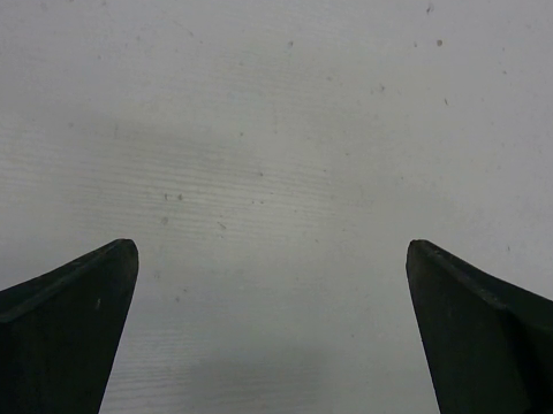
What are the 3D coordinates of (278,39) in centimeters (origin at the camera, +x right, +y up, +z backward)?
(0.1, 11.2, -29.7)

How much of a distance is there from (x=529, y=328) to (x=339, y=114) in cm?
25.5

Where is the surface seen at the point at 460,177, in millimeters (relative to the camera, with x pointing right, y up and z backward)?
(146, 23, -350)

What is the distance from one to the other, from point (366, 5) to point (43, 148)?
0.24 metres

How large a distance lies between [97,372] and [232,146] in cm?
17.5

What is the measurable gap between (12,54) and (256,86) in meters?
0.14

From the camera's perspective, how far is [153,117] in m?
0.26

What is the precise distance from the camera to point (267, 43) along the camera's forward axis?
0.29m

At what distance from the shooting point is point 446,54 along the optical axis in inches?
13.94

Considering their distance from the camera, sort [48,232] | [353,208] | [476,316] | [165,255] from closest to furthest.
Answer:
[476,316]
[48,232]
[165,255]
[353,208]

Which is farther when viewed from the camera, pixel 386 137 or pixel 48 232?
pixel 386 137

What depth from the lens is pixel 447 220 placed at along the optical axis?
0.34 meters

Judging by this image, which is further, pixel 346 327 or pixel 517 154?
pixel 517 154

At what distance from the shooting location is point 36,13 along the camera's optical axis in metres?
0.24

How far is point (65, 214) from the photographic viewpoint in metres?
0.24

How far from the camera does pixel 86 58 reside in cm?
25.2

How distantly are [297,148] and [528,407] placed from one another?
0.24 metres

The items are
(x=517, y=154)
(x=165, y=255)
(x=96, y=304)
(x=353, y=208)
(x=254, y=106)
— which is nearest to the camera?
(x=96, y=304)

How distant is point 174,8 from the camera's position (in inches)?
10.71

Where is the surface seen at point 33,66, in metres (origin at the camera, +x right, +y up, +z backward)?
(-0.130, 0.076, -0.241)

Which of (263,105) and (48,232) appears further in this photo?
(263,105)

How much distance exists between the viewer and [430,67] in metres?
0.35

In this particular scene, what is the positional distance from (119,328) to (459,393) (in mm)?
103
